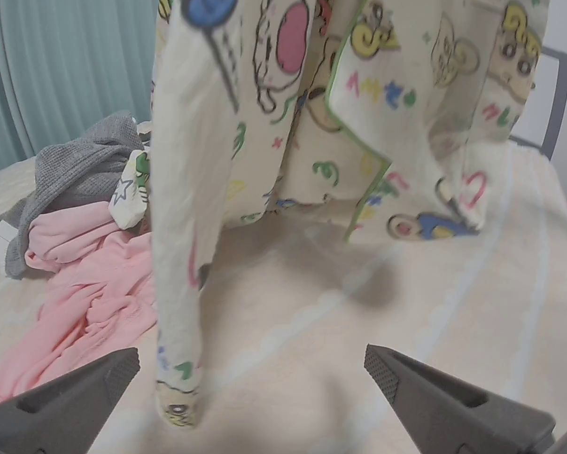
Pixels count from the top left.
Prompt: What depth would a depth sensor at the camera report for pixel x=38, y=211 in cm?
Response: Close to 14.5 cm.

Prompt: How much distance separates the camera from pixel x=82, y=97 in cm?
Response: The depth is 87.5 cm.

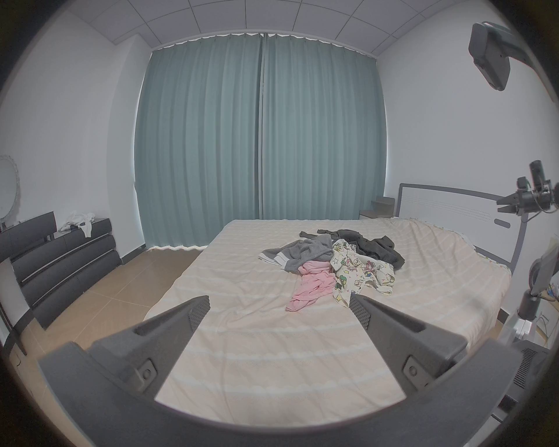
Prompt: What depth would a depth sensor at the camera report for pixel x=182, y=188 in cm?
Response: Close to 153.7 cm.

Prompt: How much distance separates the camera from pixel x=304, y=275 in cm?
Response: The depth is 55.8 cm.

